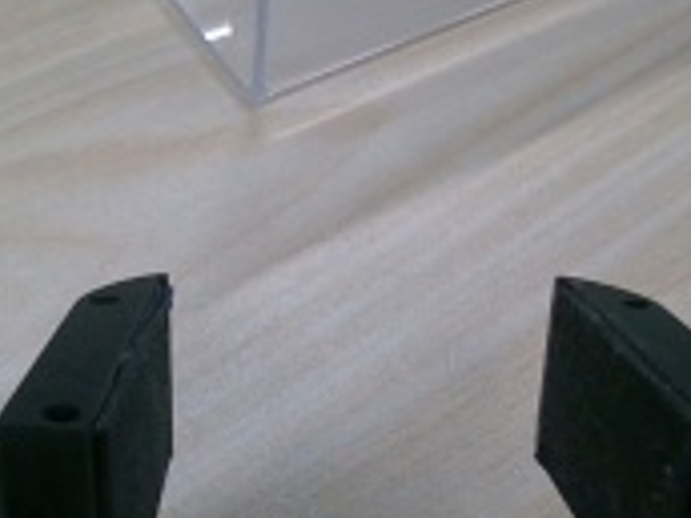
the surface at [640, 206] camera depth (m): 0.16
the surface at [251, 459] to the surface at [403, 202] straight line (m): 0.06
farther one between the surface at [158, 186] and the surface at [327, 483]: surface at [158, 186]
which farther the surface at [251, 459] or the surface at [166, 178]: surface at [166, 178]
the surface at [194, 507] distance from viewpoint (m): 0.12
the surface at [403, 202] range from camera (m): 0.16
line length the surface at [194, 507] to the surface at [158, 186] (m): 0.06
